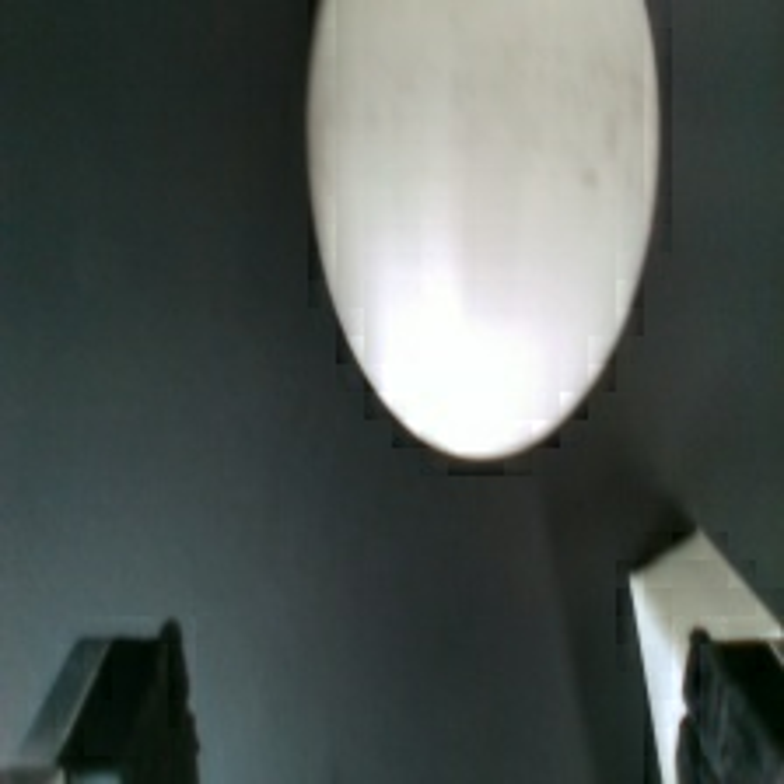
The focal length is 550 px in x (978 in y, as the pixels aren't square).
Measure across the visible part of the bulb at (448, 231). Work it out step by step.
True size ≈ 5.2 cm
Edges: (316, 231), (649, 231)
Size in the image = 649 - 316 = 333 px
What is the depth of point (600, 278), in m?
0.08
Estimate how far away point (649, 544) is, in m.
0.15
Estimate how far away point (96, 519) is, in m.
0.14
